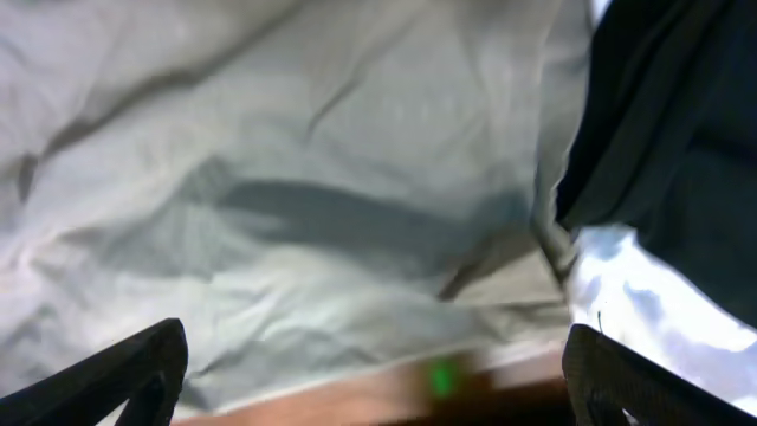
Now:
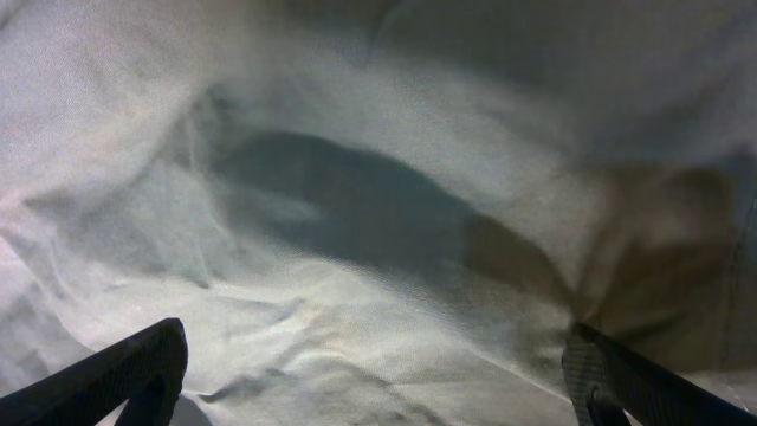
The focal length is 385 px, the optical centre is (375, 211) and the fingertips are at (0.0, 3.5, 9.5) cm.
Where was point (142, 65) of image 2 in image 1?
[173, 146]
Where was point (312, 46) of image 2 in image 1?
[276, 132]
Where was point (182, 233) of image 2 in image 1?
[192, 246]
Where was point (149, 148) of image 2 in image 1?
[168, 193]
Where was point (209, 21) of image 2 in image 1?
[217, 121]
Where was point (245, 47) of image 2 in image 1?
[236, 134]
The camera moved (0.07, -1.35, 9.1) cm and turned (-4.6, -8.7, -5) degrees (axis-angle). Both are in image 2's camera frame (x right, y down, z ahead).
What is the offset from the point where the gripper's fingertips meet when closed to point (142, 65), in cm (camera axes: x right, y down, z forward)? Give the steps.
Same point in image 1: (173, 146)
Lens distortion: small
Without the rotation = (173, 146) rotated by (4.6, 8.7, 5) degrees = (247, 105)
Parallax in x = 247 - 142 = 105 px
Pixels from centre = 247 - 375 = -128 px
Depth = (focal length × move right - pixels from centre × move ahead) / parallax = (385 × 0.07 - (-128) × 9.1) / 105 = (26.95 - (-1164.8)) / 105 = 1191.75 / 105 = 11.3 cm
Right of the camera = (x - centre x) × depth / focal length = (142 - 375) × 11.3 / 385 = -6.8 cm
Down from the camera = (y - centre y) × depth / focal length = (65 - 211) × 11.3 / 385 = -4.3 cm
Offset = (right, down, depth) - fingertips = (-6.8, -4.3, 11.3) - (0.0, 3.5, 9.5) = (-6.8, -7.8, 1.8) cm
Between the fingers? no
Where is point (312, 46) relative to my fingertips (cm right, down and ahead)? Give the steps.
Same point in image 1: (276, 132)
Lens distortion: small
Without the rotation = (276, 132) rotated by (4.6, 8.7, 5) degrees = (344, 96)
Parallax in y = 96 - 46 = 50 px
Pixels from centre = 96 - 211 = -115 px
Depth = (focal length × move down - pixels from centre × move ahead) / parallax = (385 × (-1.35) - (-115) × 9.1) / 50 = (-519.75 - (-1046.5)) / 50 = 526.75 / 50 = 10.5 cm
Right of the camera = (x - centre x) × depth / focal length = (312 - 375) × 10.5 / 385 = -1.7 cm
Down from the camera = (y - centre y) × depth / focal length = (46 - 211) × 10.5 / 385 = -4.5 cm
Offset = (right, down, depth) - fingertips = (-1.7, -4.5, 10.5) - (0.0, 3.5, 9.5) = (-1.7, -8.0, 1.0) cm
Between the fingers? no
